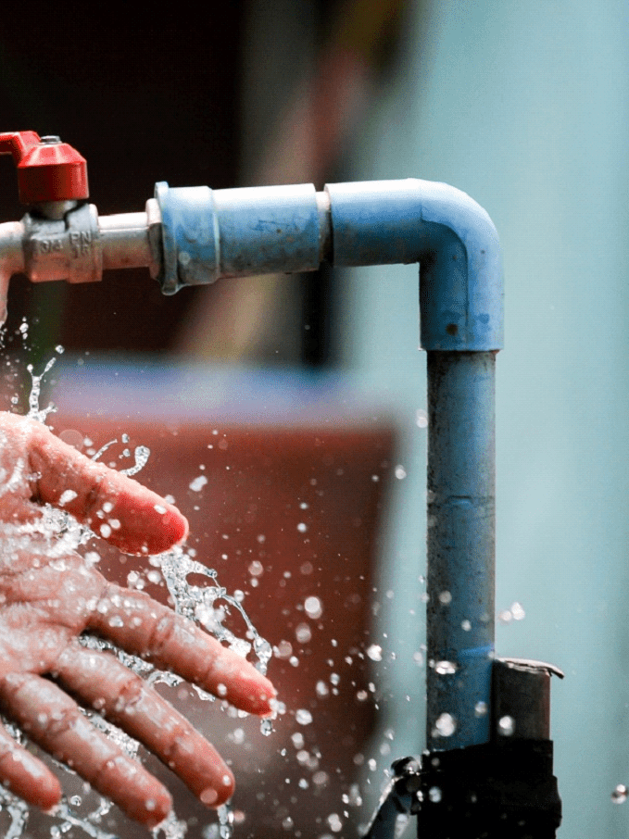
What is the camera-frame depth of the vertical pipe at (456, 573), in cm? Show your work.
Edge pixels: (461, 350), (459, 747)
True size across the line of sight ≈ 14.3 cm
Size in pixels = √((461 − 459)² + (747 − 350)²) = 397 px
Focal length ≈ 6530 px
Distance from the camera = focal length × true size ÷ size in pixels = 6530 × 14.3 ÷ 397 = 235.2 cm
